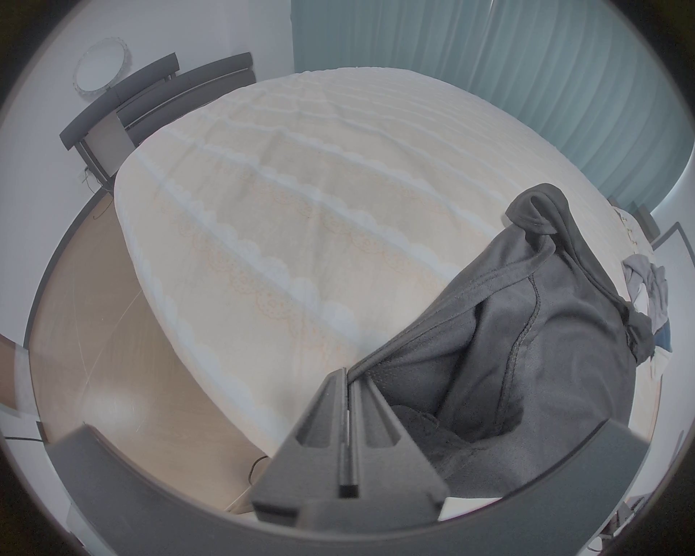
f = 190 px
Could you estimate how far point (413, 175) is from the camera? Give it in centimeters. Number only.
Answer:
17.8
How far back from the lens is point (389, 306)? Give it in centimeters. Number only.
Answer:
11.6
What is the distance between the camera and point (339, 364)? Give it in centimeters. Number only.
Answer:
10.0
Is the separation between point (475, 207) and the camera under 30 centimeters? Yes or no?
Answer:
yes
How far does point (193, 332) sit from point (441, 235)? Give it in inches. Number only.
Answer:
7.9
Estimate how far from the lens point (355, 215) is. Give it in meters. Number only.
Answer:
0.147
